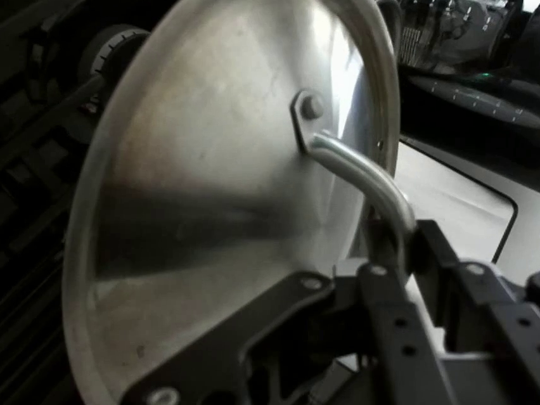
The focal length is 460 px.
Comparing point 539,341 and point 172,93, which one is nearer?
point 539,341

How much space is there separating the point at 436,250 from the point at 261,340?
6.7 centimetres

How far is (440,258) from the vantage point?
133 mm

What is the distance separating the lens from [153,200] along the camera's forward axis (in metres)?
0.15

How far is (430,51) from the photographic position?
0.51 metres

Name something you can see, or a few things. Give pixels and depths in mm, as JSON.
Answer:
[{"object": "lid", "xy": [206, 155], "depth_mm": 161}]

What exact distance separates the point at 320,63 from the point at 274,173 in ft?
0.16

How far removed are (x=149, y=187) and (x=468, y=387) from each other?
10.7 cm

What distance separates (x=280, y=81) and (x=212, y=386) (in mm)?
117

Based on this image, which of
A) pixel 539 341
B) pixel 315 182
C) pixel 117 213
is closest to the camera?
pixel 539 341

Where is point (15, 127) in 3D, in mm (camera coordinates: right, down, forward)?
(-140, -42, 272)

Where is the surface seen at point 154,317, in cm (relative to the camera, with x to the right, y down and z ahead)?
(-4.0, 4.1, 16.9)

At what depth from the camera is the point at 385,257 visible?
5.44 inches

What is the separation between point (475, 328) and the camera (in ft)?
0.34

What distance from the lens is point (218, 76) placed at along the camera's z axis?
0.512 feet

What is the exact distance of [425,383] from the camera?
0.08m

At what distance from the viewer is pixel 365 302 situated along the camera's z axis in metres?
0.11

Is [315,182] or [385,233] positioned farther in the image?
[315,182]
